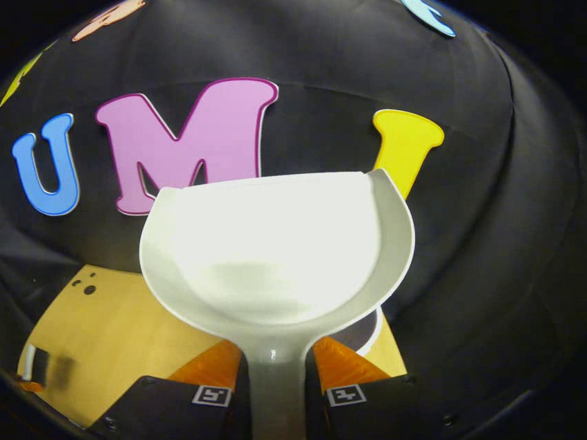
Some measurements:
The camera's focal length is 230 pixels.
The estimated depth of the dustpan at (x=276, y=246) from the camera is 17.1 cm.
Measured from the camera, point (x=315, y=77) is 25.0 cm away.
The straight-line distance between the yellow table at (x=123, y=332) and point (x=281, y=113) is 66.3 cm.
